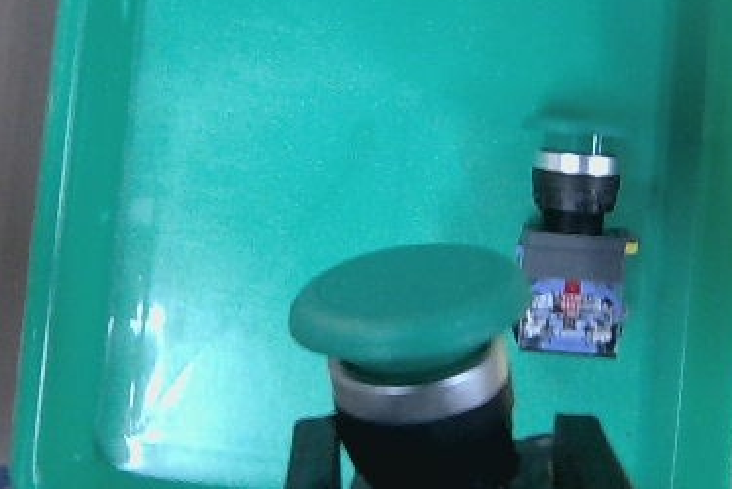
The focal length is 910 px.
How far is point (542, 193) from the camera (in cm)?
30.6
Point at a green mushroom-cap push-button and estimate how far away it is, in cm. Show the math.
Position in the image: (409, 309)
Edge pixels: (291, 310), (522, 310)
Size in pixels = 522 − 291 = 231 px
Real size ≈ 3.7 cm
Distance from the camera = focal length × real size ÷ size in pixels = 910 × 3.7 ÷ 231 = 14.6 cm
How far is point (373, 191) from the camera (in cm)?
33.5
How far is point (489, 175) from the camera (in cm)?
33.3
